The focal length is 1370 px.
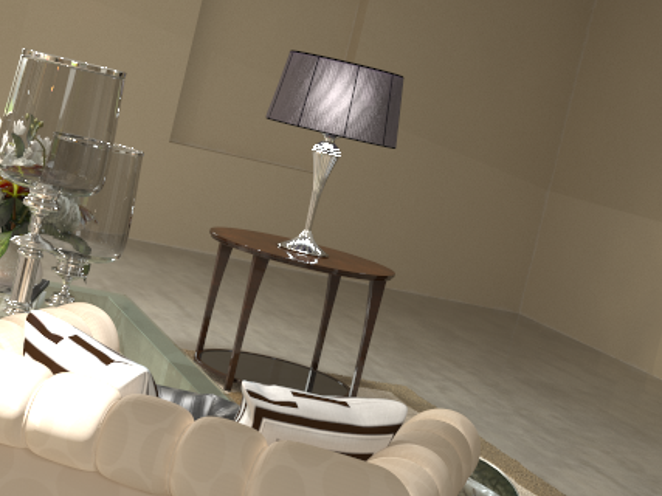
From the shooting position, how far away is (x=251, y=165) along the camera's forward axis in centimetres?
829

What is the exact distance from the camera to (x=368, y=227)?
28.3ft

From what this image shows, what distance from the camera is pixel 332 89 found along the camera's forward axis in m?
4.62

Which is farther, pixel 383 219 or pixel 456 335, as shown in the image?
pixel 383 219

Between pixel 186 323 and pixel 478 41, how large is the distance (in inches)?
143

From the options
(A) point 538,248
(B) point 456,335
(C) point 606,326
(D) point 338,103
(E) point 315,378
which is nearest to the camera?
(D) point 338,103

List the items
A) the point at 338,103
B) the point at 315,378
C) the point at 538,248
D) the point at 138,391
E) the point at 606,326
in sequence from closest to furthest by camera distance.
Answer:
1. the point at 138,391
2. the point at 338,103
3. the point at 315,378
4. the point at 606,326
5. the point at 538,248

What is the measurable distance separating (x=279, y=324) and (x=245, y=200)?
6.81 feet

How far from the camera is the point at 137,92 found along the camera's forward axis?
26.1ft

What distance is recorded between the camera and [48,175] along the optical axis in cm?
288

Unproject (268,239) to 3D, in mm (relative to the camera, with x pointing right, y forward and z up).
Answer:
(-226, 4991, 32)

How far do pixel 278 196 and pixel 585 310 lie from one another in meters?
1.98

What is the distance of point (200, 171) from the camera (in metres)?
8.18

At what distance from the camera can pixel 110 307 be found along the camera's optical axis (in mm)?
5561

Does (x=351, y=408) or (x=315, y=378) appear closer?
(x=351, y=408)

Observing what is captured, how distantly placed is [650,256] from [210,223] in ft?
8.42

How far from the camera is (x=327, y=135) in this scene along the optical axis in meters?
4.82

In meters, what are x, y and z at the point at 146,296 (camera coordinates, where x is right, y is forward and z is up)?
(-0.84, 6.22, -0.22)

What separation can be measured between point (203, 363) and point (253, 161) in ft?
11.9

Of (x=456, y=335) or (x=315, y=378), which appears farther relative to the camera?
(x=456, y=335)

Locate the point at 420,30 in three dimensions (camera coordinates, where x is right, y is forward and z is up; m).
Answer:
(0.56, 8.52, 1.36)

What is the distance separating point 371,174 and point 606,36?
1.74 m

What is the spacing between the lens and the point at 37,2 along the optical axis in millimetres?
7655
